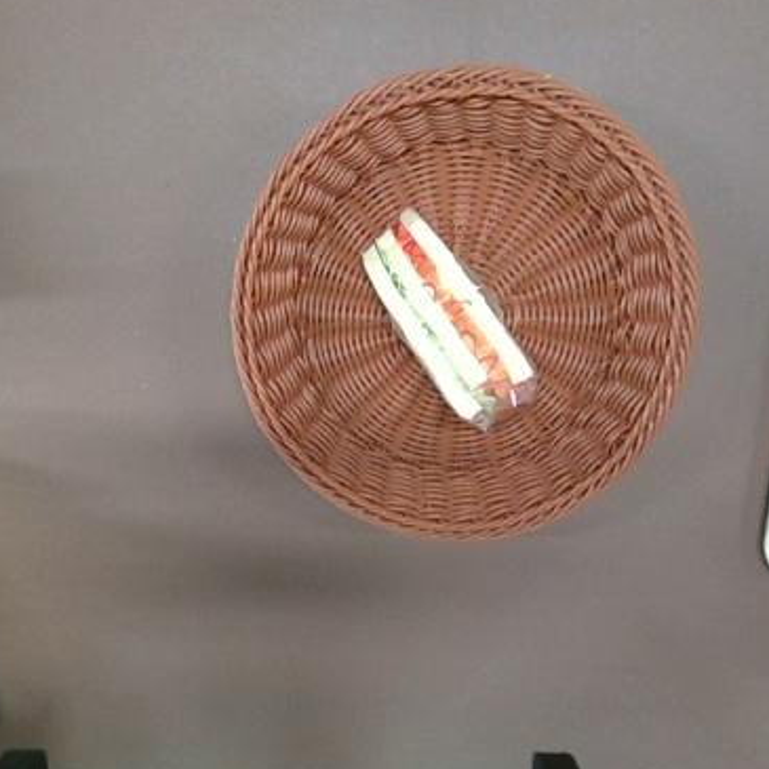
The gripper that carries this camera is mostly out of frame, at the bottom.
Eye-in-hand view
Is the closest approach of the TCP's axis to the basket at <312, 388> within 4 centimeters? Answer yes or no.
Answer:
No.
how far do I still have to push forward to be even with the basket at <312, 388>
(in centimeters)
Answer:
It's 43.2 centimeters.
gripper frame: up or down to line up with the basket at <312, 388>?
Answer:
You'd move up.
